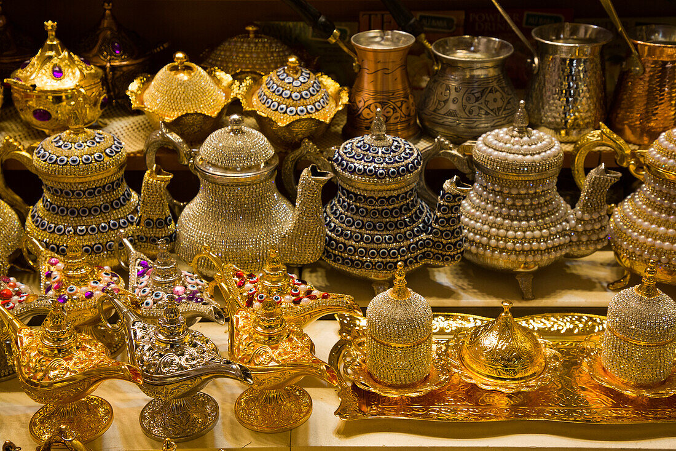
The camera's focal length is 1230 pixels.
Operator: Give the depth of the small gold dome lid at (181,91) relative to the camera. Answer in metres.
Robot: 1.43 metres
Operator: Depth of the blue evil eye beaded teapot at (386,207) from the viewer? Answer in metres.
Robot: 1.33 metres
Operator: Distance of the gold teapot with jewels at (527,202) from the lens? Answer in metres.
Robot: 1.33 metres
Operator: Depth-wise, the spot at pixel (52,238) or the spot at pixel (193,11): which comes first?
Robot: The spot at pixel (52,238)
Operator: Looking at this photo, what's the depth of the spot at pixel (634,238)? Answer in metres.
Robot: 1.33 metres
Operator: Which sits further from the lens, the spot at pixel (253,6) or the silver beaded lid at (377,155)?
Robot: The spot at pixel (253,6)
